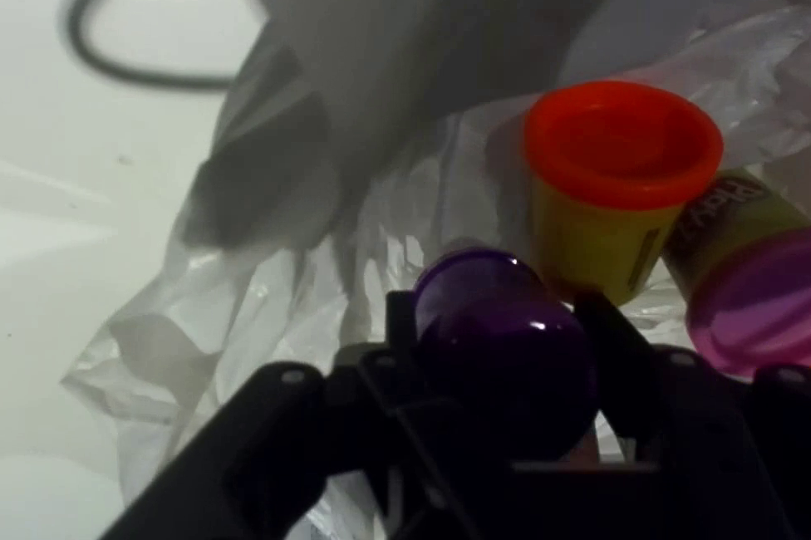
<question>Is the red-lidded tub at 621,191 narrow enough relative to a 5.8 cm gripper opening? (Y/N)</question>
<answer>Y</answer>
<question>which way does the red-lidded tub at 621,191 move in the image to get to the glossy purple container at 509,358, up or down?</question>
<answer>down</answer>
